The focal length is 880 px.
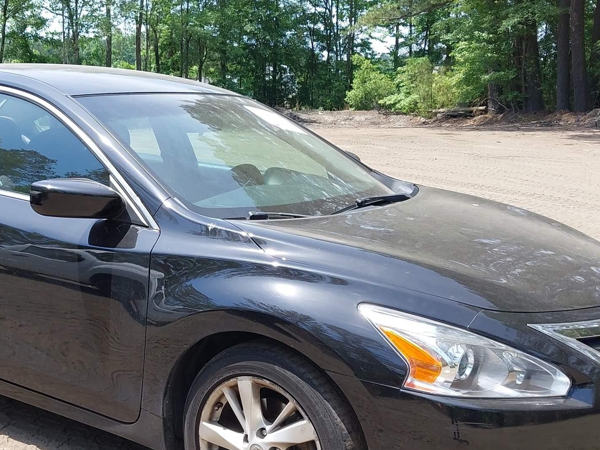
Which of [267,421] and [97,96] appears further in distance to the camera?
[97,96]

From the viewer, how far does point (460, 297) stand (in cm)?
293

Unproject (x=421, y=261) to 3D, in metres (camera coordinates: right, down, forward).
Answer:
(0.42, 0.13, 3.12)

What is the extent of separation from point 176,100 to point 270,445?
6.25 ft

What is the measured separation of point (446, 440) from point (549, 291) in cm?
70

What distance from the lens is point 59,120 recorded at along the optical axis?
381 cm

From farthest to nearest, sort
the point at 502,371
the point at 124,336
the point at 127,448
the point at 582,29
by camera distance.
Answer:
the point at 582,29
the point at 127,448
the point at 124,336
the point at 502,371

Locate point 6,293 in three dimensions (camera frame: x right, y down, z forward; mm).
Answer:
(-1264, 293, 3693)

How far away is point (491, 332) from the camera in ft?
9.30

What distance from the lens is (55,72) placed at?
14.0 feet

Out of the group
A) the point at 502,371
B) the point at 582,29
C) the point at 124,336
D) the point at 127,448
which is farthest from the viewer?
the point at 582,29

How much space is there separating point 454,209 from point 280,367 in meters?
1.40

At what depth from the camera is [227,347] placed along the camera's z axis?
322cm

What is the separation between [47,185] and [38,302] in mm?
558

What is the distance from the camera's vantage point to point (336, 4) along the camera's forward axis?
6074cm

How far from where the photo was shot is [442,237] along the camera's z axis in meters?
3.49

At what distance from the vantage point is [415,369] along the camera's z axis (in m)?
2.80

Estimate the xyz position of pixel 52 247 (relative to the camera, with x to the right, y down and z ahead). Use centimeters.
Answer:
(-102, 9, 356)

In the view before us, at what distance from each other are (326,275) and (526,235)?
112 centimetres

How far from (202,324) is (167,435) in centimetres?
52

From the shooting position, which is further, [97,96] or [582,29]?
[582,29]

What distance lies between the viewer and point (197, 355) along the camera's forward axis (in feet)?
10.8

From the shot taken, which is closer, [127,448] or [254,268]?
[254,268]
